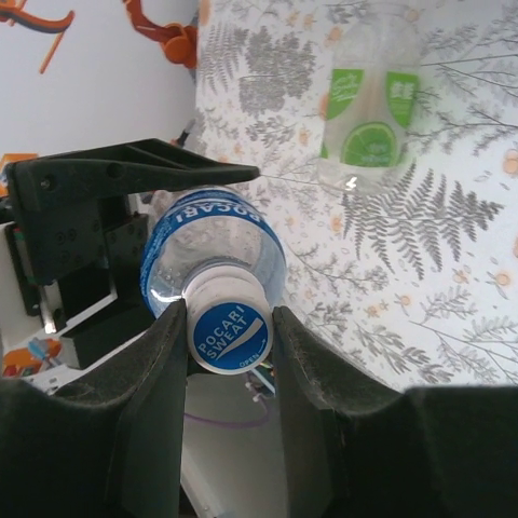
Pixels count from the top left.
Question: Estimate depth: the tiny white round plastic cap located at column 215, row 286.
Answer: 13.8 cm.

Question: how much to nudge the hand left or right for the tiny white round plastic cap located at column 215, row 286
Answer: 0.5 cm left, more or less.

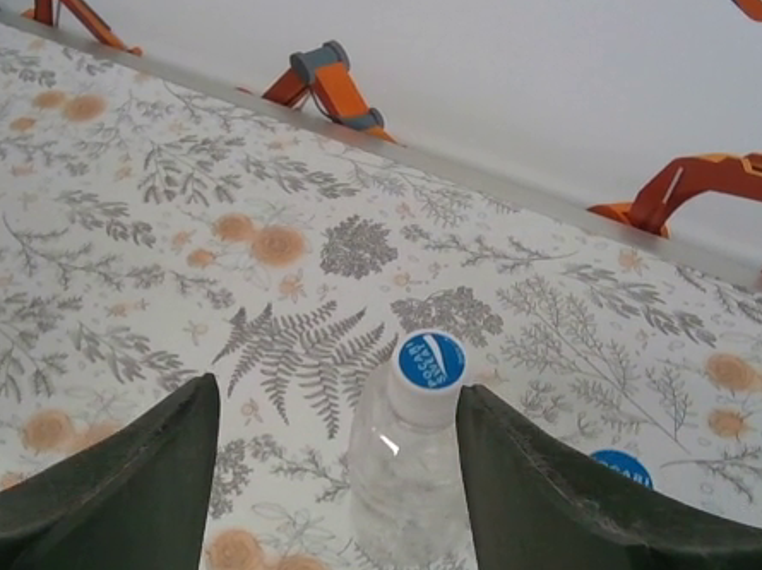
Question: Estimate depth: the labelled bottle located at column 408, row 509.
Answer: 30.5 cm.

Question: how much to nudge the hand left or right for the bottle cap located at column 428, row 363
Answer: 3.2 cm right, more or less.

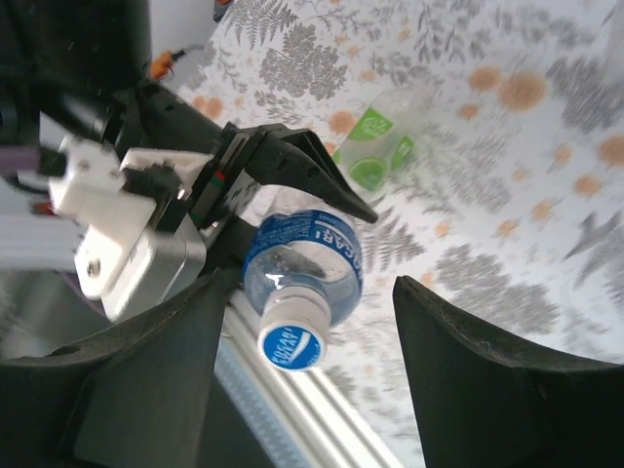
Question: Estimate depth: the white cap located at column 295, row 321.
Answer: 15.8 cm.

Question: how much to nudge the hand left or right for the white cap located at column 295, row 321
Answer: 0.6 cm left, more or less.

